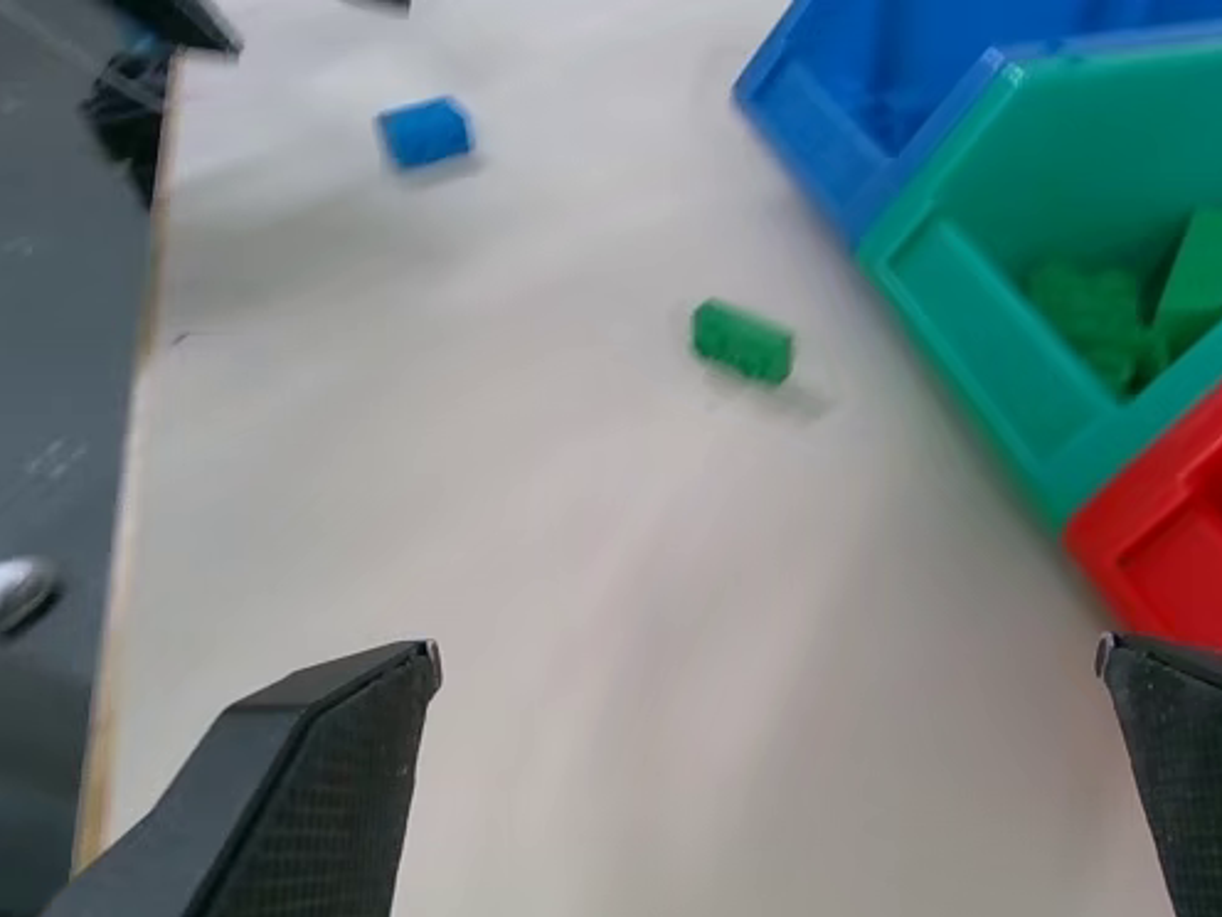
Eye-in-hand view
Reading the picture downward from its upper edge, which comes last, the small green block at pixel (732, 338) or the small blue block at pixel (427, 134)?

the small green block

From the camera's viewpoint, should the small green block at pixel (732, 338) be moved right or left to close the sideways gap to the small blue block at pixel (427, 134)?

left

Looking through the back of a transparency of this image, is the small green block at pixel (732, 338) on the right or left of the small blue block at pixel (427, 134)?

left

